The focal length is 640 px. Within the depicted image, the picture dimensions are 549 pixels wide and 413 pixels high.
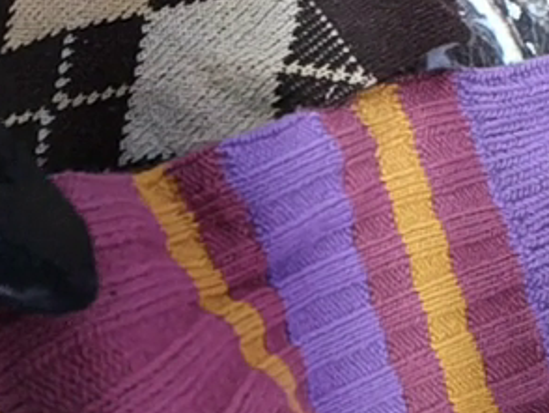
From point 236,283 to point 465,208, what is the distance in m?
0.051

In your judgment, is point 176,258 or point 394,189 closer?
point 176,258

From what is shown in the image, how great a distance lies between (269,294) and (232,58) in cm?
5.0

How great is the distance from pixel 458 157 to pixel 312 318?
4.6 cm

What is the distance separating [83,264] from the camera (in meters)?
0.068

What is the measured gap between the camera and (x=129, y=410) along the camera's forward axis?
2.78 inches

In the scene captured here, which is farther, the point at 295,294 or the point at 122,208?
the point at 295,294

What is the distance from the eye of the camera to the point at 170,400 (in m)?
0.075

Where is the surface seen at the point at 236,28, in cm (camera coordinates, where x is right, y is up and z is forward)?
(-0.7, 3.8, 13.4)

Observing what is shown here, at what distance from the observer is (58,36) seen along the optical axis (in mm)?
130

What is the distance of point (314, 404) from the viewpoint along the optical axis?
4.84 inches

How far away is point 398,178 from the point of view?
0.131m

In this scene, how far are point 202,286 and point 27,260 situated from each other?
0.051 metres

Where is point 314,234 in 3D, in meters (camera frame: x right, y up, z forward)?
(0.008, -0.005, 0.125)

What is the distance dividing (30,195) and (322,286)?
2.87 inches

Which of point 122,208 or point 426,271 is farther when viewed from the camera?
point 426,271

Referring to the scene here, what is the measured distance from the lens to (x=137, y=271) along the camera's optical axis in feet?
0.291

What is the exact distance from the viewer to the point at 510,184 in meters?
0.131

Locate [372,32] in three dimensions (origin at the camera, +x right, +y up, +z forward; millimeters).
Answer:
(20, 34, 123)

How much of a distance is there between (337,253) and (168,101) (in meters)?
0.047

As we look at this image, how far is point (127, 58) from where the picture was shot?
132 mm
